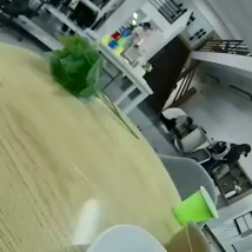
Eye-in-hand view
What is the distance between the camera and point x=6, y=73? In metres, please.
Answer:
0.230m
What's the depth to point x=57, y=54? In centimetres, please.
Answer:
32.0cm
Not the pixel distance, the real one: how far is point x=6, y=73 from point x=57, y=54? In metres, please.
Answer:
0.112m
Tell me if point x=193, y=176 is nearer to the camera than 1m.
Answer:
yep
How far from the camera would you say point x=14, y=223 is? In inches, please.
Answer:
3.9in
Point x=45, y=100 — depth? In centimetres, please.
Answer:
25.6cm
